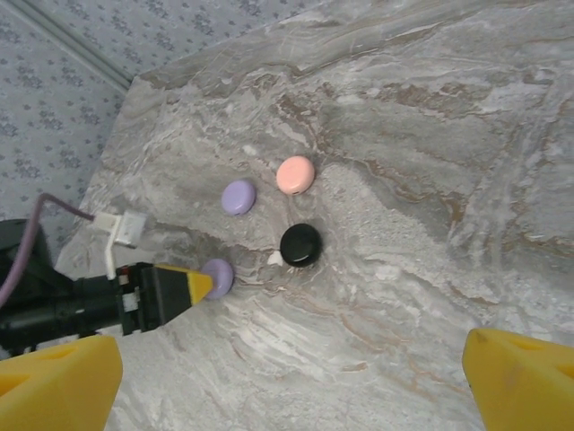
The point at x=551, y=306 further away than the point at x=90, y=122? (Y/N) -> N
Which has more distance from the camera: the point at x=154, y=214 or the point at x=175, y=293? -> the point at x=154, y=214
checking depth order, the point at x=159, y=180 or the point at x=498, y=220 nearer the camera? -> the point at x=498, y=220
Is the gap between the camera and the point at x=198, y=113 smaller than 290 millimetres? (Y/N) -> N
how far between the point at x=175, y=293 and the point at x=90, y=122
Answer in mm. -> 658 millimetres
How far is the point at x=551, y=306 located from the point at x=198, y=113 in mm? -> 561 millimetres
